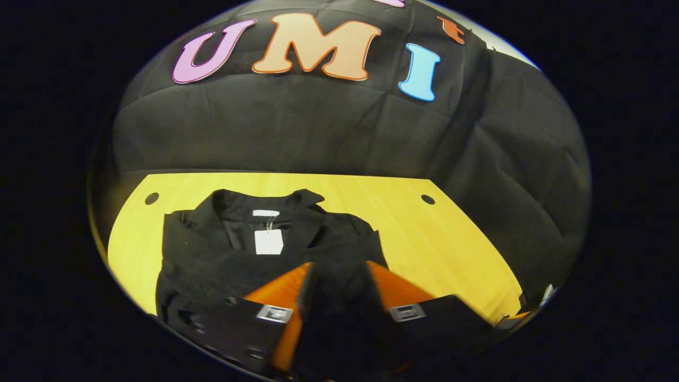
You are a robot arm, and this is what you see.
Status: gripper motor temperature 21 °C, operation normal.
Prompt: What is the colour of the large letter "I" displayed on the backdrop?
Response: Light blue

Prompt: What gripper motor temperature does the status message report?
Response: The status message reports a gripper motor temperature of 21 °C.

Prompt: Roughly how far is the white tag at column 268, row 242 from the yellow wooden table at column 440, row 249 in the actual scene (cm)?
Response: About 34.2 cm, straight-line.

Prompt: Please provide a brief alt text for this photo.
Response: A fisheye view shows a black collared garment lying on a yellow table, with large decorative letters on a dark backdrop behind it.

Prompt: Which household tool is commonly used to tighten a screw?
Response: A screwdriver

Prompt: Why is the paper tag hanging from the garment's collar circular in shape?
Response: It is not circular; it is four-sided.

